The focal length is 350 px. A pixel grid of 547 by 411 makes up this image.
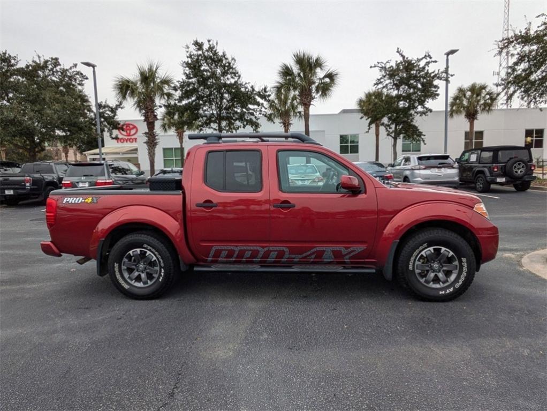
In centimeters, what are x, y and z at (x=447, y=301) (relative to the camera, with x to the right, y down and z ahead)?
(198, 109, 395)

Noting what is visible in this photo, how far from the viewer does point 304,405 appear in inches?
93.8

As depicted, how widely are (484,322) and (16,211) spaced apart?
14.9 metres

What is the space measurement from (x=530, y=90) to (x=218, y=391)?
1837 cm

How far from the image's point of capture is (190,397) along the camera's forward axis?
97.8 inches

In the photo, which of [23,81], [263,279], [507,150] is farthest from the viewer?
[23,81]

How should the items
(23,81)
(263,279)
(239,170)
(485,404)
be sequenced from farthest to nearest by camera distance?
1. (23,81)
2. (263,279)
3. (239,170)
4. (485,404)

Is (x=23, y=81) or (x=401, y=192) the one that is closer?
(x=401, y=192)

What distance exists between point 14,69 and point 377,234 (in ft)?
82.2

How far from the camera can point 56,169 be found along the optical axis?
14789 millimetres

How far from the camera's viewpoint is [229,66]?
15648mm

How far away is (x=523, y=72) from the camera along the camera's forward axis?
49.6 feet

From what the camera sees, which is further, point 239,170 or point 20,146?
point 20,146

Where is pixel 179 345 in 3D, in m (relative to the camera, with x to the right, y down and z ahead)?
(-0.86, 1.28, 3.18)

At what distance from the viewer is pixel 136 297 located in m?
4.16

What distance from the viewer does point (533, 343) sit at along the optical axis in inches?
122

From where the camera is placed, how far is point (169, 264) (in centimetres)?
407

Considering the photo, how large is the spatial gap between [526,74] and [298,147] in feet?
52.5

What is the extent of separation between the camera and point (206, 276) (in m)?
5.07

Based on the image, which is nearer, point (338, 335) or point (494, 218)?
point (338, 335)

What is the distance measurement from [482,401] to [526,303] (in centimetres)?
206

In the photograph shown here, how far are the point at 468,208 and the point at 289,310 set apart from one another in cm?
231

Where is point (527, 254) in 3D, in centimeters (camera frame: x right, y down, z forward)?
(418, 81, 571)
